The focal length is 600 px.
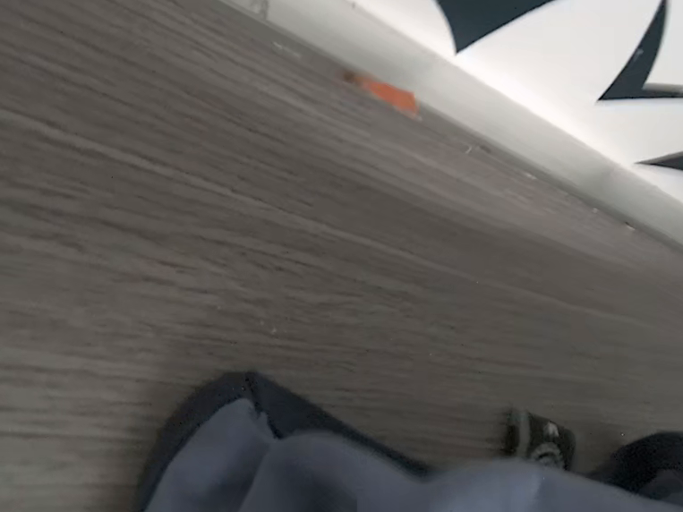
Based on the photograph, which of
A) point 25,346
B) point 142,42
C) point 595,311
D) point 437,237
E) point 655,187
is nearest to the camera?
point 25,346

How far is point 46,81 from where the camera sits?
0.465 feet

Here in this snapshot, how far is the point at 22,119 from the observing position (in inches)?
5.43

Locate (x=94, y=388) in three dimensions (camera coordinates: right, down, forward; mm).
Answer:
(-56, 28, 141)

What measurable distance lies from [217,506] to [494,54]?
17.9 cm

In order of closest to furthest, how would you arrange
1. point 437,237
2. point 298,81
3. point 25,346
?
1. point 25,346
2. point 298,81
3. point 437,237

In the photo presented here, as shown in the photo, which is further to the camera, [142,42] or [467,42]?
[467,42]

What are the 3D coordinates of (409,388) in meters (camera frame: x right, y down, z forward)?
(0.023, 0.040, 0.194)

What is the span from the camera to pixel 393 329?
0.193 meters

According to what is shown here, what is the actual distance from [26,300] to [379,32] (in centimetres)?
13.6

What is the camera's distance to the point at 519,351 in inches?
8.93

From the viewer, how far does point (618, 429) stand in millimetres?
261

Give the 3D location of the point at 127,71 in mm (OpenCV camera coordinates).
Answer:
(-52, -43, 153)

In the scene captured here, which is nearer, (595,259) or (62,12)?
(62,12)

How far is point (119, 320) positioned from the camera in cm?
14.5

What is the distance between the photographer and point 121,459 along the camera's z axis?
142 mm

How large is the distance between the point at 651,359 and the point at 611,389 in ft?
0.121

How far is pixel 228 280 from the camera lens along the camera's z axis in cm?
16.2

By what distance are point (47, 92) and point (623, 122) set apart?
0.752 feet

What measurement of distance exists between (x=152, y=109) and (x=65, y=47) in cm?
2.2

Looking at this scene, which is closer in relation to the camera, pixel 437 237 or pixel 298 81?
pixel 298 81

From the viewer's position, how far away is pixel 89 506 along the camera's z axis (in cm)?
13.8

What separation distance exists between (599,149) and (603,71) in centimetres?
5.6
